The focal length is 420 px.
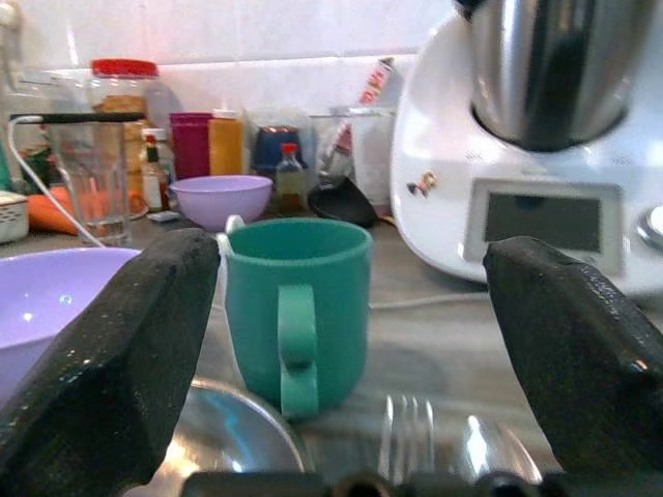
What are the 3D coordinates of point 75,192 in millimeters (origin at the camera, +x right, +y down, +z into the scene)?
(-306, -60, 503)

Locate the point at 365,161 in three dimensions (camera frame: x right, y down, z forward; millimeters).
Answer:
(51, -119, 616)

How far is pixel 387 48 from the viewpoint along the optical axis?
65.3 cm

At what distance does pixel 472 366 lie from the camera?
267 millimetres

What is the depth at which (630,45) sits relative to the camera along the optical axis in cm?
37.5

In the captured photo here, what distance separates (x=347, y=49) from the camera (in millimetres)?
673

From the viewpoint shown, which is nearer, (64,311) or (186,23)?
(64,311)

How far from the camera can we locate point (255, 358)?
0.672 ft

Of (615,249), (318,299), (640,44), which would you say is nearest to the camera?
(318,299)

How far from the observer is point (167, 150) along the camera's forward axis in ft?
2.291

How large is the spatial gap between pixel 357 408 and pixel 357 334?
1.65 inches

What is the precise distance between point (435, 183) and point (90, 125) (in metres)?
0.386

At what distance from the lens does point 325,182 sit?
2.041ft

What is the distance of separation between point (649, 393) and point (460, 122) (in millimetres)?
417

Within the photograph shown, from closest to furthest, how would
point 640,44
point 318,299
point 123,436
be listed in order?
point 123,436, point 318,299, point 640,44

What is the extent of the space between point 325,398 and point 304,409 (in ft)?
0.111

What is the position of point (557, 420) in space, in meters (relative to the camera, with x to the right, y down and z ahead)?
(0.040, 0.032, 0.074)

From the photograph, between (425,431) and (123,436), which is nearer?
(123,436)

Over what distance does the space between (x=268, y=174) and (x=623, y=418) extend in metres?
0.638

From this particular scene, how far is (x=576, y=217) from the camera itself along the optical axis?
353 mm

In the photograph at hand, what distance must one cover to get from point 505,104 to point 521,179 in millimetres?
80

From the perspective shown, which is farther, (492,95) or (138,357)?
(492,95)

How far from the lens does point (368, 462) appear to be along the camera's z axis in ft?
0.622
